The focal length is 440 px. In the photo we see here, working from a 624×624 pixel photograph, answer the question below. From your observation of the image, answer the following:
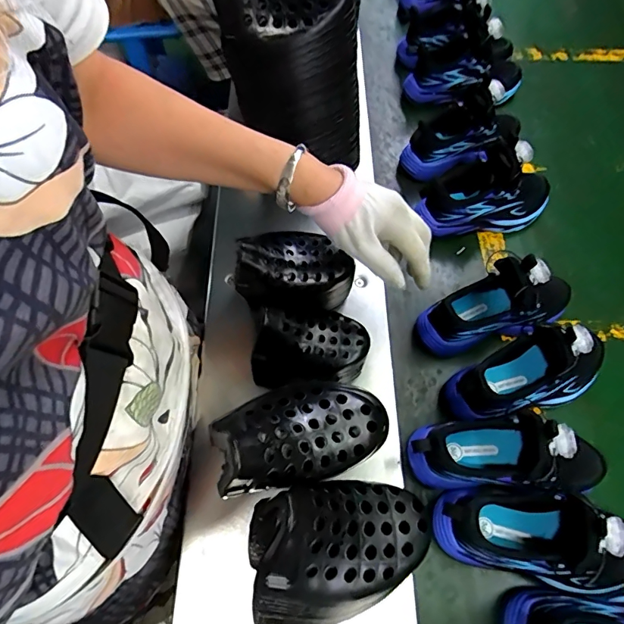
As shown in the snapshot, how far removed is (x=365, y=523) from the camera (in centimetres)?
33.1

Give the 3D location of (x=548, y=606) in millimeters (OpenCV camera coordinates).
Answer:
(224, 278, 413)

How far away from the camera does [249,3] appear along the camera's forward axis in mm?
478

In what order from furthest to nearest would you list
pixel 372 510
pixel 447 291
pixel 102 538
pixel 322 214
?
pixel 447 291, pixel 322 214, pixel 372 510, pixel 102 538

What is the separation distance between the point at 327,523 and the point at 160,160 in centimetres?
31.0

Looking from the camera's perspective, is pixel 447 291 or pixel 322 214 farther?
pixel 447 291

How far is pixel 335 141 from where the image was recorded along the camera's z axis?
611 mm

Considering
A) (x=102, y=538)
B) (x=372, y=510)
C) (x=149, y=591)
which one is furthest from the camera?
(x=149, y=591)

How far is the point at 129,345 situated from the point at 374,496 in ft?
0.72

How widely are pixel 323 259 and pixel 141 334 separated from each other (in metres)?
0.23

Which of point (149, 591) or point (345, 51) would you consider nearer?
point (149, 591)

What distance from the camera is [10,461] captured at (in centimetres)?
16.9

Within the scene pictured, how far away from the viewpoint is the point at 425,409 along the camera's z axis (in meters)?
0.55

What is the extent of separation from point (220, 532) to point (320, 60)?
54.3cm

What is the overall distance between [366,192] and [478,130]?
396 millimetres

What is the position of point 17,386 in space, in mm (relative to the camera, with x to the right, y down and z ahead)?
(-126, 32, 187)

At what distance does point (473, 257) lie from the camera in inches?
25.81

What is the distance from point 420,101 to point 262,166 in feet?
1.84

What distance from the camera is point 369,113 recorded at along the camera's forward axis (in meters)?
0.79

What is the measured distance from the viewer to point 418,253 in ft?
1.35

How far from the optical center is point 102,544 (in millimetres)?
299

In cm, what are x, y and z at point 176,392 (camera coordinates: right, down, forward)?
(-11.3, 6.7, 36.3)

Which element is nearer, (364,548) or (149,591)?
(364,548)
